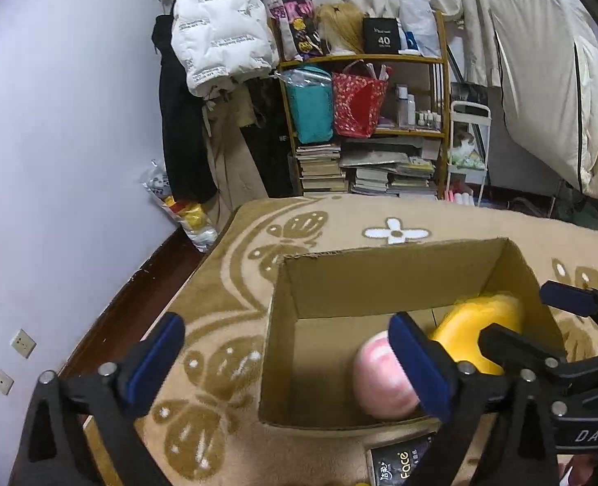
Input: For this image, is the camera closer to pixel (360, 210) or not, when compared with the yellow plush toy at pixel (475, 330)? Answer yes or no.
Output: no
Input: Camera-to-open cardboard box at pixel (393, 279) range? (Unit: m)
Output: Approximately 0.238 meters.
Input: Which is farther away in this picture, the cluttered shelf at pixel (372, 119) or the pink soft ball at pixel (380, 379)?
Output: The cluttered shelf.
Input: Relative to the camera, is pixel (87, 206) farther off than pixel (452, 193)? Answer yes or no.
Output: no
